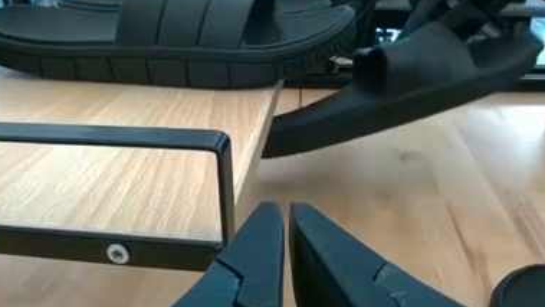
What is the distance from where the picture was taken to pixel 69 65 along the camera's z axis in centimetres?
26.3

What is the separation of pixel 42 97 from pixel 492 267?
0.322 m

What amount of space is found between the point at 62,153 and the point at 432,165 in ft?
1.267

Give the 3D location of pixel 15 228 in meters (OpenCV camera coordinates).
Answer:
(-0.082, 0.024, 0.143)

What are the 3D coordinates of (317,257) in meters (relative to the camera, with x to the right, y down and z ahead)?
(0.007, 0.017, 0.080)

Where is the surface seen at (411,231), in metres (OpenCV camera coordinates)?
(0.112, 0.063, 0.388)

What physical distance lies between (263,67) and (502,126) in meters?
0.419

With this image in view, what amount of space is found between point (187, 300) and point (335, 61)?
0.672 meters

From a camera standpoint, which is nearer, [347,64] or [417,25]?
[417,25]

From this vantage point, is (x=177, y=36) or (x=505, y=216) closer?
(x=177, y=36)

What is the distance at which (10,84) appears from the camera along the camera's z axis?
26.9cm

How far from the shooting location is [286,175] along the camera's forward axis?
0.472 m

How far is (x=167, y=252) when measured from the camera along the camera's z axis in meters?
0.140

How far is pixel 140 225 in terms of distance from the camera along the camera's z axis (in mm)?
143

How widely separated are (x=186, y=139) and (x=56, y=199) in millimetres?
64

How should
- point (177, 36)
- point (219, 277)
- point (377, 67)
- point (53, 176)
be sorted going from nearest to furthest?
point (219, 277) < point (53, 176) < point (177, 36) < point (377, 67)

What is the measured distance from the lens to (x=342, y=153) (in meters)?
0.511

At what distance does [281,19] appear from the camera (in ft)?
0.959

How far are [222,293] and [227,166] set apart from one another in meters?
0.069

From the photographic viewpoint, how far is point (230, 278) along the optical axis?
0.068 metres

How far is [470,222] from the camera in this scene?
0.397 m

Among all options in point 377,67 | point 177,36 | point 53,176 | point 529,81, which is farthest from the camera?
point 529,81

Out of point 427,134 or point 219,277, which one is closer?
point 219,277
